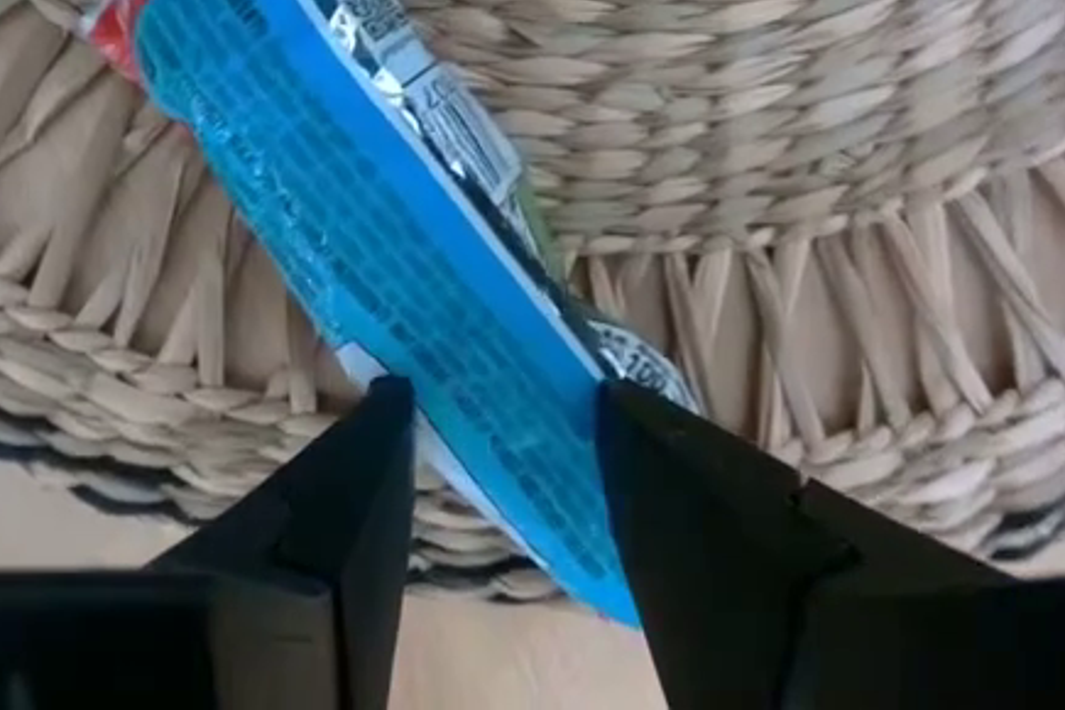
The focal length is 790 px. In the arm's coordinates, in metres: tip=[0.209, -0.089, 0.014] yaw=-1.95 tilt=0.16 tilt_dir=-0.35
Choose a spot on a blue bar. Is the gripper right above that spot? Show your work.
Blue bar: at (378, 248)
Going straight down, the gripper lands at: (508, 406)
Offset right in the image ≈ -0.018 m
Offset up in the image ≈ 0.023 m
Image right, in the arm's axes = (cos(yaw), sin(yaw)) = (cos(-1.95), sin(-1.95)) = (-0.370, -0.929)
Image up, in the arm's axes = (-sin(yaw), cos(yaw)) = (0.929, -0.370)
Move = offset right × image right + offset up × image up = -0.018 × (-0.370, -0.929) + 0.023 × (0.929, -0.370) = (0.028, 0.008) m
Goal = tip + move = (0.209, -0.089) + (0.028, 0.008) = (0.237, -0.081) m
Distance to move = √(0.028² + 0.008²) = 0.029 m
Lined up (within 0.02 m)? 0.029 ≥ 0.02, so no
